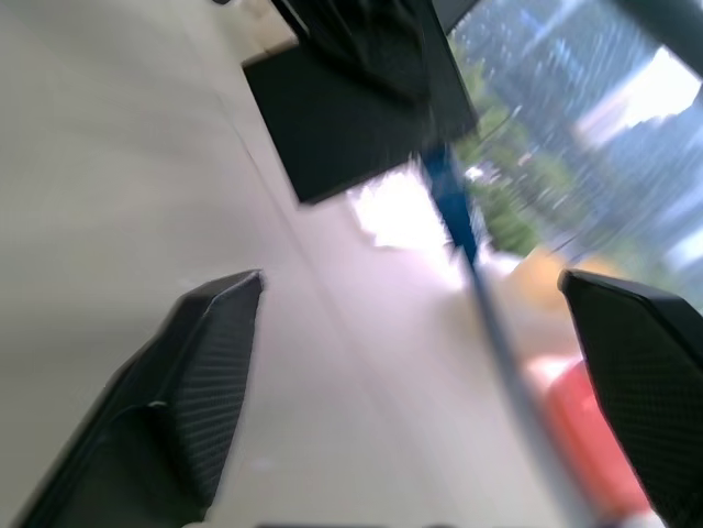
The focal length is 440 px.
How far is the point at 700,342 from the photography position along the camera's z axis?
2.52 inches

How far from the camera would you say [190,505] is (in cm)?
6.8

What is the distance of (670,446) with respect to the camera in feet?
0.222

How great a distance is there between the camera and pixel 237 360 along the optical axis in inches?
3.23

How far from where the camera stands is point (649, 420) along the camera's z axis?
72 mm

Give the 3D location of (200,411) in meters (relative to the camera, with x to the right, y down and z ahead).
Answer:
(-0.022, 0.023, 0.066)

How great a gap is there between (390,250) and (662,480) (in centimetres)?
32.0

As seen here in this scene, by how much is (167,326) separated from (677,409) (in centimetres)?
8.1

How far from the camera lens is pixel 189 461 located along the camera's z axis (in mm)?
63

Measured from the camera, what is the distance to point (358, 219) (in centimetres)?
39.0

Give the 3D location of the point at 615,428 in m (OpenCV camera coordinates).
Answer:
(0.051, 0.031, 0.082)

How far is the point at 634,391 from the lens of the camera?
0.075 metres

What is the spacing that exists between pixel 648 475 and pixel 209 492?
2.88 inches

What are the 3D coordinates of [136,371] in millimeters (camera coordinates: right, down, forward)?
(-30, 15, 62)

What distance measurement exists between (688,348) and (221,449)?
0.246ft

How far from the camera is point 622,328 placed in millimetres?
78
